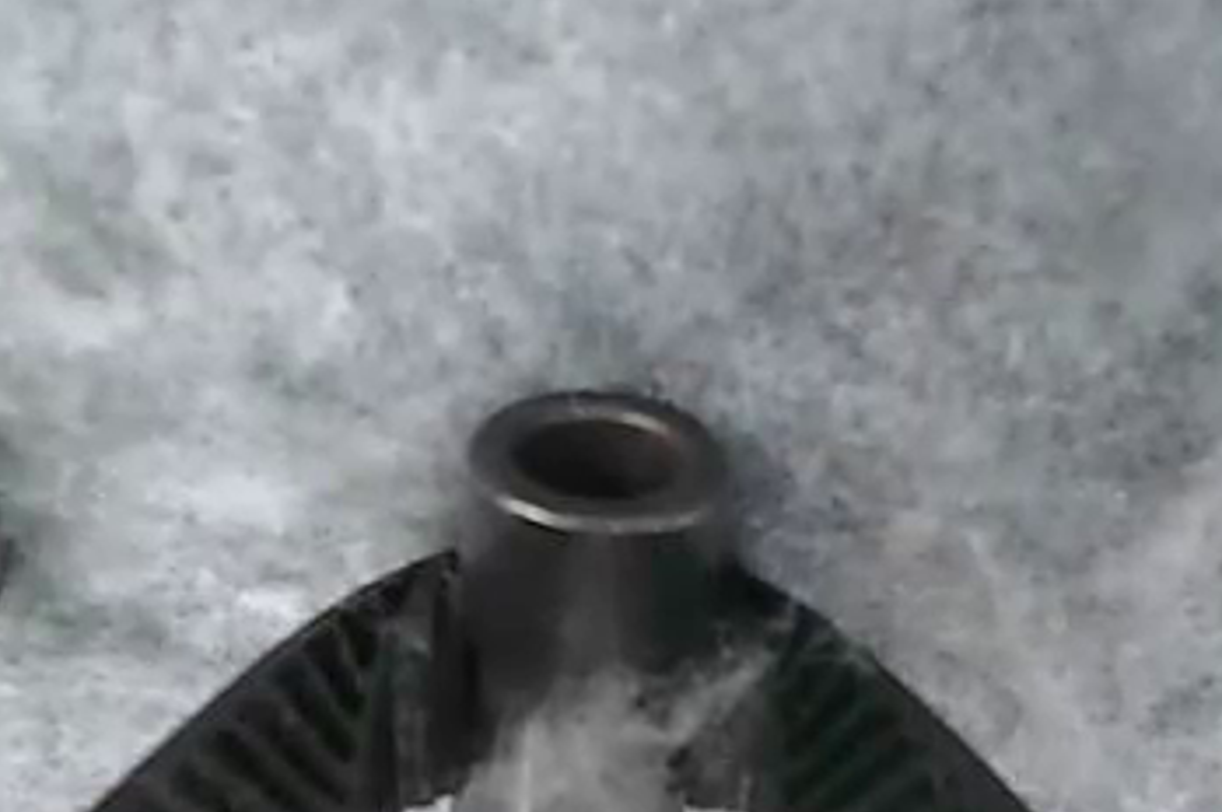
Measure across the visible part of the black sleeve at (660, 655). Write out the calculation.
Actual size: about 2.1 cm
Edge pixels: (474, 642), (774, 663)
Apparent size = sqrt((774 - 474)^2 + (663 - 642)^2) = 301 px
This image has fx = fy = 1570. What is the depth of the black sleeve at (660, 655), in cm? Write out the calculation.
Distance from the camera = focal length * actual size / apparent size = 1570 * 2.1 / 301 = 11.0 cm
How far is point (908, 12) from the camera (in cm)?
10.0
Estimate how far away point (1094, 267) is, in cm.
10.7
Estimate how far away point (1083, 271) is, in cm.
10.7
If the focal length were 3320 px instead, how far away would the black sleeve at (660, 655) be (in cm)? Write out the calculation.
Distance from the camera = focal length * actual size / apparent size = 3320 * 2.1 / 301 = 23.2 cm
